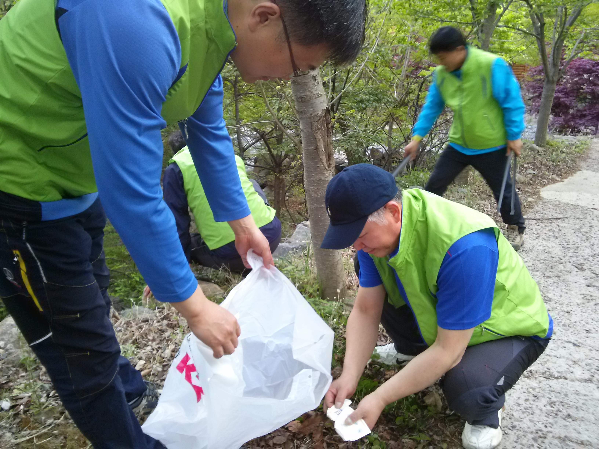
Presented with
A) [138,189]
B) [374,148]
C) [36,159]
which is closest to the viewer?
[138,189]

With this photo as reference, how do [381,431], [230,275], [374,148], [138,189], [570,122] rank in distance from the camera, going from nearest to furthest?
[138,189], [381,431], [230,275], [374,148], [570,122]

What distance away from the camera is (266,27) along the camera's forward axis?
115cm

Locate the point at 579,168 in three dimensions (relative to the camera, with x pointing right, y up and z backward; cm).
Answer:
(571, 115, -879)

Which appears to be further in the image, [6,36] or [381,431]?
[381,431]

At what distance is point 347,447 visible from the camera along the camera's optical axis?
193cm

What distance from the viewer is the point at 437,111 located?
4.23m

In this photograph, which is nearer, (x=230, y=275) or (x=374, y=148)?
(x=230, y=275)

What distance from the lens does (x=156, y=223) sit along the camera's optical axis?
3.50 ft

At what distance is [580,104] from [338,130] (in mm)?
11787

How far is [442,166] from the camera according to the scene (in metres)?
4.10

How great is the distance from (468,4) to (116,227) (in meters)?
7.64

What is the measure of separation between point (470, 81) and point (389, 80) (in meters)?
4.52

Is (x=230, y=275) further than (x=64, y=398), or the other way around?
(x=230, y=275)

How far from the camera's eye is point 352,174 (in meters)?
1.57

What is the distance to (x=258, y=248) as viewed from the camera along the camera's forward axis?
1.86m

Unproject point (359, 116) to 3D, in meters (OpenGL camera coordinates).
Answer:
(1.05, 1.91, -7.59)

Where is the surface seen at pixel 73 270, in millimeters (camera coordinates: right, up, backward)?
(-707, -146, -1352)

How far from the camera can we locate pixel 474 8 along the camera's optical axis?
6.39 metres

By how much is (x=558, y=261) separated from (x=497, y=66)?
6.28 ft

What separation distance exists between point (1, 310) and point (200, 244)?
277cm

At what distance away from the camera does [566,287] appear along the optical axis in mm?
3547

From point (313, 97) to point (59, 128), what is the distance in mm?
1588
